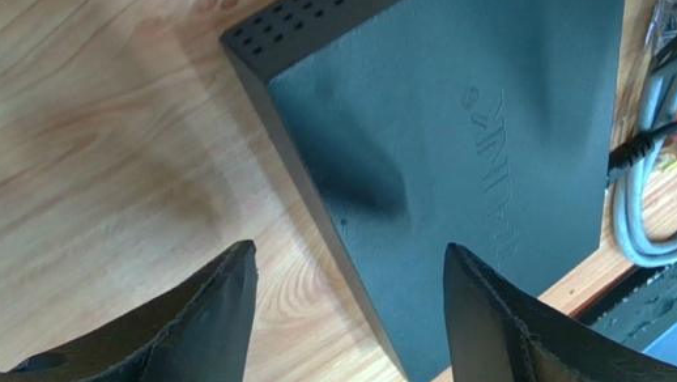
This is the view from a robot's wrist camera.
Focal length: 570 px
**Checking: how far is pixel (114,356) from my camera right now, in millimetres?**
Roughly 77 mm.

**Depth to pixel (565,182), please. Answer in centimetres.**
Roughly 18.8 cm.

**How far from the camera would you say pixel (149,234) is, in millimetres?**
Roughly 143 mm.

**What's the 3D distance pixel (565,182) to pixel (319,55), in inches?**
Roughly 4.5 in.

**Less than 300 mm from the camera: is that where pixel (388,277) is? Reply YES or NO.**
YES.

